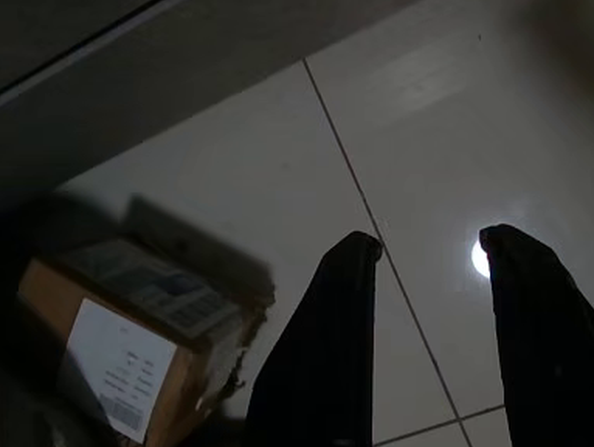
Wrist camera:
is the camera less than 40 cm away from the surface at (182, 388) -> no
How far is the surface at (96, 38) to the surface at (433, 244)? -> 42.5 cm
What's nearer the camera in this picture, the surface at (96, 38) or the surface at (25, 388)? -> the surface at (96, 38)
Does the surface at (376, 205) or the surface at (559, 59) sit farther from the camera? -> the surface at (376, 205)
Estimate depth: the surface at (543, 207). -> 62.9 cm
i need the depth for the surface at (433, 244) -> 67.6 cm
